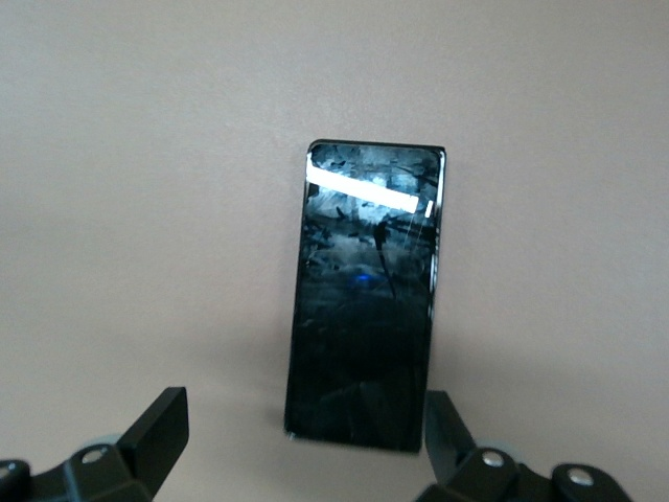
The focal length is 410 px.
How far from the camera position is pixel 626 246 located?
208 millimetres

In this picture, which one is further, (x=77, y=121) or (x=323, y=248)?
(x=77, y=121)

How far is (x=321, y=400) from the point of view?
0.655 feet

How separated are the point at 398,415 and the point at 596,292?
121mm

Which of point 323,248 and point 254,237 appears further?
point 254,237

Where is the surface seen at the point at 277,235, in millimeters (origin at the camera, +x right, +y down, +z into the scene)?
(-32, -9, 220)

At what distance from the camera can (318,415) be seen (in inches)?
7.87

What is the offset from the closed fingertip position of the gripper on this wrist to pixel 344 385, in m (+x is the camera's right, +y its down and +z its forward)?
(0.014, 0.005, 0.035)

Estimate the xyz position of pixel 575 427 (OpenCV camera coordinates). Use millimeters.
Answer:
(124, 91, 209)

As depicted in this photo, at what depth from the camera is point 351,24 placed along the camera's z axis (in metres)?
0.22

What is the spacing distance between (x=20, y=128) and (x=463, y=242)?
258 millimetres

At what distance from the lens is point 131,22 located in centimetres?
22.6

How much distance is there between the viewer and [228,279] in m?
0.22

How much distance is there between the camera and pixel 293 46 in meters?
0.22

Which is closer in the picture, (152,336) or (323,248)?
(323,248)

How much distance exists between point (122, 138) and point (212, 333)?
4.73 inches

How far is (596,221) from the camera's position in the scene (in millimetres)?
209

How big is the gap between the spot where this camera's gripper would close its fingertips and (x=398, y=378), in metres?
0.05

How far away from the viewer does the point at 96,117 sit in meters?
0.23

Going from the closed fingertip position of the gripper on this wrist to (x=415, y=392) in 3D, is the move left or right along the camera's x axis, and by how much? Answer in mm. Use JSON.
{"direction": "right", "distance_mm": 49}

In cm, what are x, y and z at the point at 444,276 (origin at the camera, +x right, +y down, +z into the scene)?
(5.7, 1.3, 21.4)

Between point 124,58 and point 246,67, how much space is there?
70mm

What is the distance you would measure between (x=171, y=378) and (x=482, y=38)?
0.25m

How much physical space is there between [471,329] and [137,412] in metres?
0.19

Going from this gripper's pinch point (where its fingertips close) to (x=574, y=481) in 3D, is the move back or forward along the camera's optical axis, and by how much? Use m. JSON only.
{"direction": "back", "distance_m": 0.069}
